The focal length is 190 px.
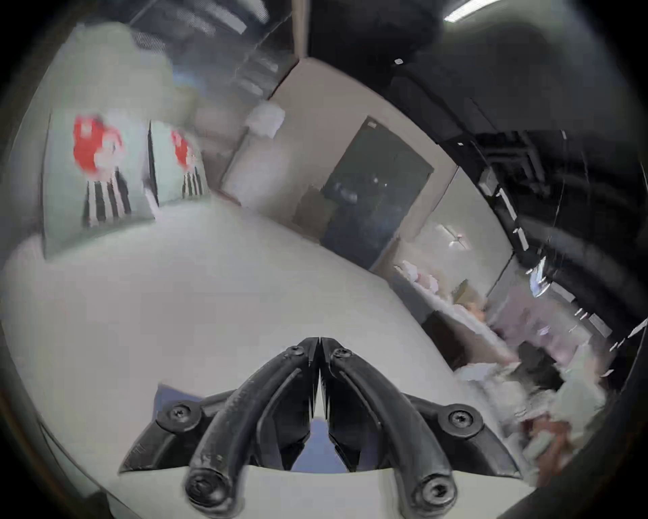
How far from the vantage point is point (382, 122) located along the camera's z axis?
2387mm

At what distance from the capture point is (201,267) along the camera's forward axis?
454mm

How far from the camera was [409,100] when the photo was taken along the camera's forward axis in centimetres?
196.9

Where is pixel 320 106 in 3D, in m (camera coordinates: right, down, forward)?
(-0.059, -2.193, 2.203)

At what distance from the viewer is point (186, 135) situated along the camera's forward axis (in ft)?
2.189

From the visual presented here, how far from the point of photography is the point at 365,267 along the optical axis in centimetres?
335.1

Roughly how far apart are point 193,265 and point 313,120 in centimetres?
270.6

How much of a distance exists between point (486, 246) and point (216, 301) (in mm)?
5321

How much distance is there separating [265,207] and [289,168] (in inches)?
25.84

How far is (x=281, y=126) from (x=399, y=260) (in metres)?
2.776

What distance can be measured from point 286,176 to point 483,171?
13.114ft

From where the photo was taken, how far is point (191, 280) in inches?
15.55

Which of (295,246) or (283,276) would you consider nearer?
(283,276)

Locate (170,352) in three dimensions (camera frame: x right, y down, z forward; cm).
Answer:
(-25.3, 15.3, 22.3)

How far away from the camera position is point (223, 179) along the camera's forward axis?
229.0 cm

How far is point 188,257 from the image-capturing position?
1.492ft

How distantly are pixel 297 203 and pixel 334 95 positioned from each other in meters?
1.770

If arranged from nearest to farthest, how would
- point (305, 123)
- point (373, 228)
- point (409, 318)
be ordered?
point (409, 318)
point (305, 123)
point (373, 228)

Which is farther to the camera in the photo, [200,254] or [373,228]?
[373,228]

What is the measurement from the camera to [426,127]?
2.360 m

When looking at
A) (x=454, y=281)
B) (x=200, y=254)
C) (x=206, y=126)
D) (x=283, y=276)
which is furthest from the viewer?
(x=454, y=281)

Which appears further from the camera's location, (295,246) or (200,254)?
(295,246)

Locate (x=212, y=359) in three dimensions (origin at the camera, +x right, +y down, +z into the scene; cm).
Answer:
(-19.5, 17.5, 26.7)
